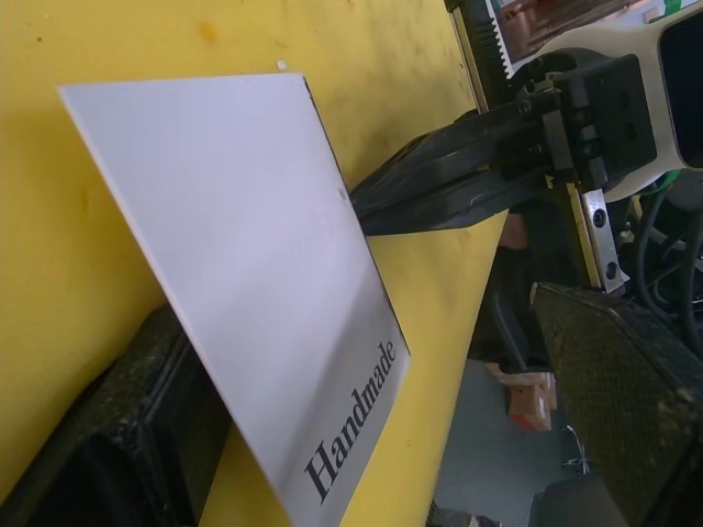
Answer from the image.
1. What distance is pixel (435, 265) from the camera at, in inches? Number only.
7.5
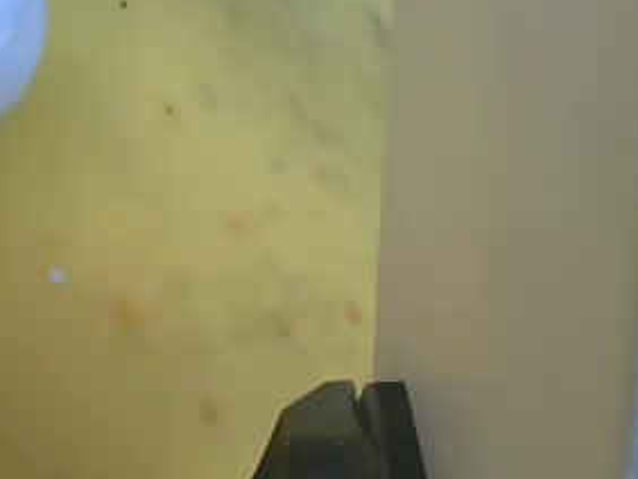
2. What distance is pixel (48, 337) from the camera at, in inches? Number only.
5.6
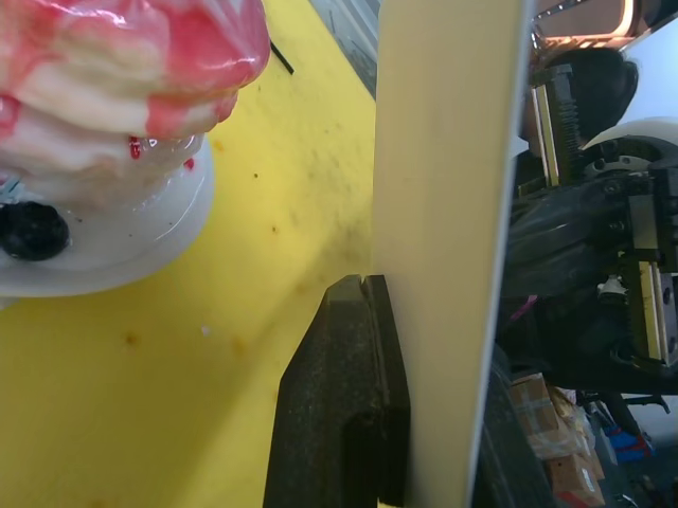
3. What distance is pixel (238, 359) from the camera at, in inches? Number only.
5.8
